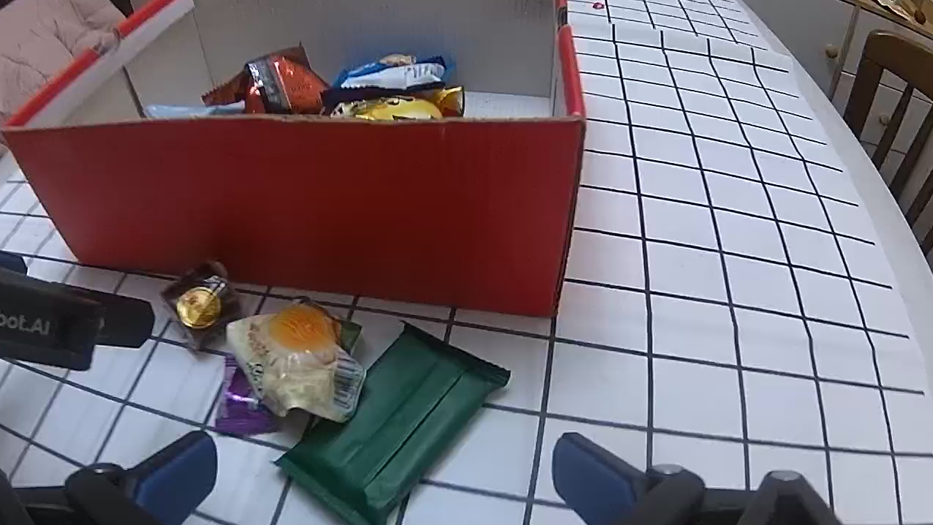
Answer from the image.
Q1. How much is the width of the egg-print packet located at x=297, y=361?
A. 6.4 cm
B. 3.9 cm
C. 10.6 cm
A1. B. 3.9 cm

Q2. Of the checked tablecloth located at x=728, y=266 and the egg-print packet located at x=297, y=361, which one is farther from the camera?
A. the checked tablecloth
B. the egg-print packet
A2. A. the checked tablecloth

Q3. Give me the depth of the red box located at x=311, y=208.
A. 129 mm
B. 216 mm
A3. B. 216 mm

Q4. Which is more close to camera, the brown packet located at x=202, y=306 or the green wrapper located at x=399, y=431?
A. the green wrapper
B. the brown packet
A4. A. the green wrapper

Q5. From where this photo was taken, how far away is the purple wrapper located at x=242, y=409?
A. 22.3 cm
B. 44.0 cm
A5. A. 22.3 cm

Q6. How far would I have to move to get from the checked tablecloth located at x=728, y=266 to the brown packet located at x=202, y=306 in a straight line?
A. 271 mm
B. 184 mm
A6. A. 271 mm

